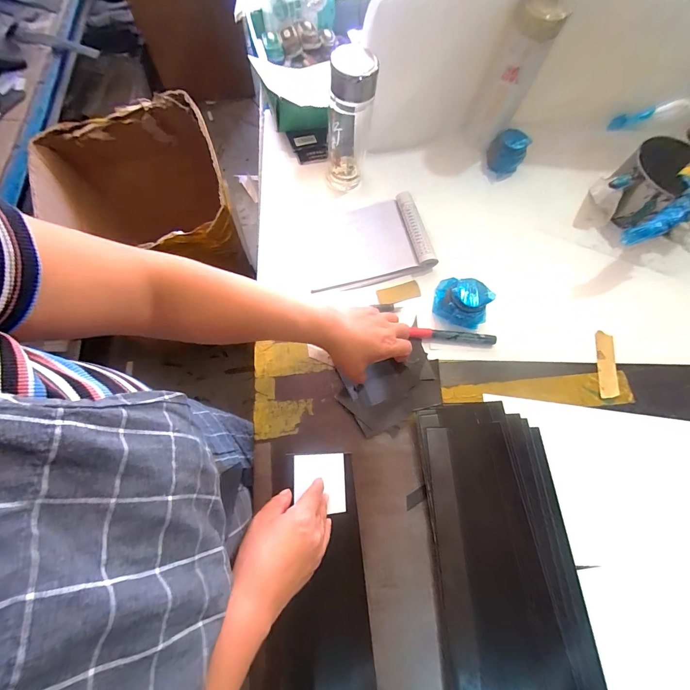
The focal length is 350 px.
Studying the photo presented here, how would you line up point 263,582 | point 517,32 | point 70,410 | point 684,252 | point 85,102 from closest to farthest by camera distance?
point 70,410 → point 263,582 → point 517,32 → point 684,252 → point 85,102

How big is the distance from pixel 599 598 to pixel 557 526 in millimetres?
91

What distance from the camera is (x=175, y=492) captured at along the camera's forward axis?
213 millimetres

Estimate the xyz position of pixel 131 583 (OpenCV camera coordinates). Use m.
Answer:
(-0.111, 0.124, 0.180)

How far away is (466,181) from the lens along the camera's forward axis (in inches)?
25.70

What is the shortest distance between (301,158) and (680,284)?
0.701 meters

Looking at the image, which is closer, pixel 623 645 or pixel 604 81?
pixel 623 645

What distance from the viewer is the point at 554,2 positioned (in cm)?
48.9

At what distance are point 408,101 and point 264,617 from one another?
2.514 ft

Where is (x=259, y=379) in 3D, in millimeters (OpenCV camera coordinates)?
(-122, 50, 498)

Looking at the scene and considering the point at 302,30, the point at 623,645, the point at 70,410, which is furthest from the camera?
the point at 302,30

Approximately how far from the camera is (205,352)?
1284 mm

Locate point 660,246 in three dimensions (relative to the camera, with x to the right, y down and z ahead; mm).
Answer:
(563, -176, 618)

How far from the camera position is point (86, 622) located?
0.155m

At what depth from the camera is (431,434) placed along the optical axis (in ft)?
1.568

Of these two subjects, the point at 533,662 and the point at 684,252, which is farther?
the point at 684,252

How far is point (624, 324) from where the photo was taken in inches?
22.02

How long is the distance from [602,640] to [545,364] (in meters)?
0.348

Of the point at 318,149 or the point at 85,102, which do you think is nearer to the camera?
the point at 318,149

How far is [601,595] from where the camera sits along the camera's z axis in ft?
1.436

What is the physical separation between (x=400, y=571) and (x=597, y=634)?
0.248 metres

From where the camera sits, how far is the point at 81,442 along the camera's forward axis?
0.567 feet

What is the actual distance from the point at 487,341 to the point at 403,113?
0.444 m
